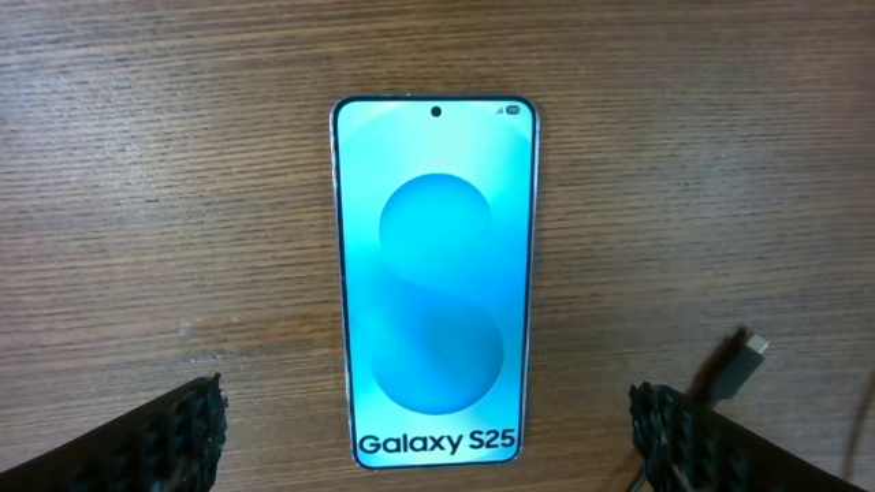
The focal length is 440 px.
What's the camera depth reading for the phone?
15.3 cm.

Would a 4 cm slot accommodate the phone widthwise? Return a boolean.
False

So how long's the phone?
14.3 cm.

